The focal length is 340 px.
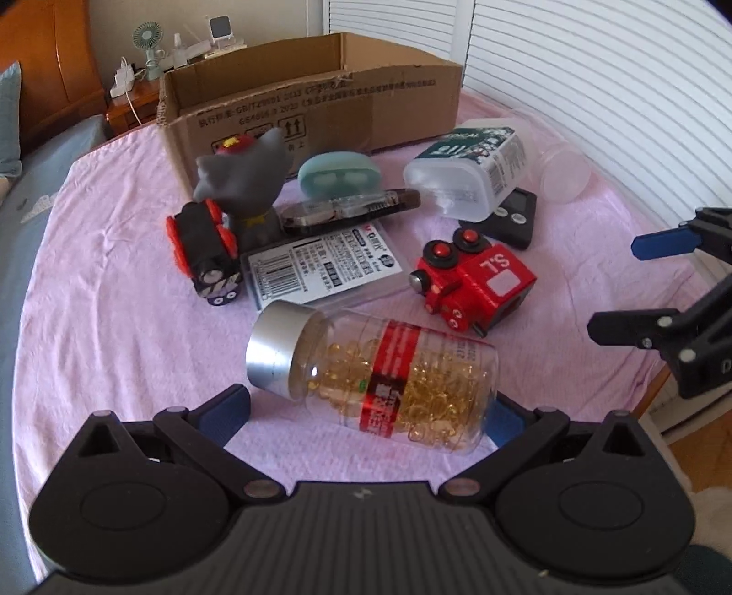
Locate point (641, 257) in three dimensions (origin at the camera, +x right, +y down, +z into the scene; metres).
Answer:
(0.204, -0.036, 0.183)

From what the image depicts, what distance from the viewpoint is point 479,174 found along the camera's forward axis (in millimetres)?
171

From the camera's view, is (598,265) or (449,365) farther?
(598,265)

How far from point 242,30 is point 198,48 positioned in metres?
0.215

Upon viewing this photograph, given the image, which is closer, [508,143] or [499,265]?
[499,265]

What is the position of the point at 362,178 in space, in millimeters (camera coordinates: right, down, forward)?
(1, -88, 222)

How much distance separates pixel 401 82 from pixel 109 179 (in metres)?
0.302

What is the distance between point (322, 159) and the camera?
22.5cm

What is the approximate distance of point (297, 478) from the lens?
12.7 centimetres

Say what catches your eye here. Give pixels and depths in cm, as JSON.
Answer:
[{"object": "black-and-red toy car", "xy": [206, 252], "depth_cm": 14.5}, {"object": "teal case", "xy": [338, 176], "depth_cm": 22.0}, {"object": "open cardboard box", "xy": [311, 105], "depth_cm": 20.5}, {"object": "pink cloth", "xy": [114, 284], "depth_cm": 18.7}, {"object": "barcode packet", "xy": [320, 265], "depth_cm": 18.2}, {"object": "white bottle", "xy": [466, 174], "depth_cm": 17.5}]

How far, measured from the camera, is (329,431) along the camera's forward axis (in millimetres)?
139

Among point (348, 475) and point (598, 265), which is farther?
point (598, 265)

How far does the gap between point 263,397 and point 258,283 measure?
0.200ft

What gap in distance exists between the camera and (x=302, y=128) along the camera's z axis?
216 millimetres

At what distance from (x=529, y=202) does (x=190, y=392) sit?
254 millimetres

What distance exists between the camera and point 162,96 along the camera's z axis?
0.721 feet

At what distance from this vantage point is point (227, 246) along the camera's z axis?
0.489ft

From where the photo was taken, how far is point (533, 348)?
163mm
